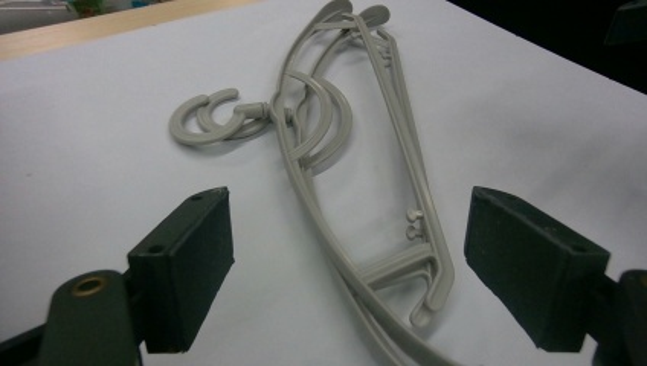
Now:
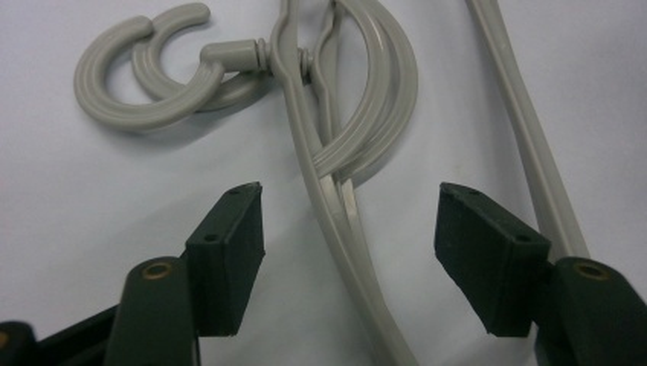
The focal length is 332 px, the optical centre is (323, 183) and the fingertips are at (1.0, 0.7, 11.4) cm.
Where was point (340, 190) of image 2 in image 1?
[304, 173]
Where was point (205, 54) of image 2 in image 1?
[236, 109]
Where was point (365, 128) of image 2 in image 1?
[318, 138]
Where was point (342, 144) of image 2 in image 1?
[305, 145]
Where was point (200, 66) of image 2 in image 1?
[233, 115]
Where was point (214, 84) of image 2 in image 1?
[239, 124]
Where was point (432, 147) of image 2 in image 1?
[362, 156]
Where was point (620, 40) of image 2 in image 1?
[488, 102]
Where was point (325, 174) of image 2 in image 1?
[294, 160]
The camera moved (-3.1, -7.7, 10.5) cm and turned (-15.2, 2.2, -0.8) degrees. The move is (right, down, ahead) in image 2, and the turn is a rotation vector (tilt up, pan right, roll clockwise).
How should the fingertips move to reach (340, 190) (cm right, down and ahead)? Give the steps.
In image 1: (304, 173)
Lens distortion: small
Corrected for the turn = (304, 173) rotated by (15.2, -2.2, 0.8) degrees = (291, 81)
Disparity in y = 81 − 190 = -109 px
Pixels from centre = 81 − 183 = -102 px
Depth = (focal length × move down − pixels from centre × move ahead) / disparity = (332 × (-7.7) − (-102) × 10.5) / (-109) = (-2556.4 − (-1071)) / (-109) = -1485.4 / (-109) = 13.6 cm
Right of the camera = (x − centre x) × depth / focal length = (340 − 323) × 13.6 / 332 = 0.7 cm
Down from the camera = (y − centre y) × depth / focal length = (190 − 183) × 13.6 / 332 = 0.3 cm
Offset = (right, down, depth) − fingertips = (0.7, 0.3, 13.6) − (1.0, 0.7, 11.4) = (-0.3, -0.4, 2.2) cm
Is that point where the fingertips would close? no
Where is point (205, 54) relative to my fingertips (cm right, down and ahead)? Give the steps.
In image 1: (236, 109)
Lens distortion: small
Corrected for the turn = (236, 109) rotated by (15.2, -2.2, 0.8) degrees = (214, 5)
Disparity in y = 5 − 54 = -49 px
Pixels from centre = 5 − 183 = -178 px
Depth = (focal length × move down − pixels from centre × move ahead) / disparity = (332 × (-7.7) − (-178) × 10.5) / (-49) = (-2556.4 − (-1869)) / (-49) = -687.4 / (-49) = 14.0 cm
Right of the camera = (x − centre x) × depth / focal length = (205 − 323) × 14.0 / 332 = -5.0 cm
Down from the camera = (y − centre y) × depth / focal length = (54 − 183) × 14.0 / 332 = -5.4 cm
Offset = (right, down, depth) − fingertips = (-5.0, -5.4, 14.0) − (1.0, 0.7, 11.4) = (-6.0, -6.1, 2.6) cm
Is that point where the fingertips would close? no
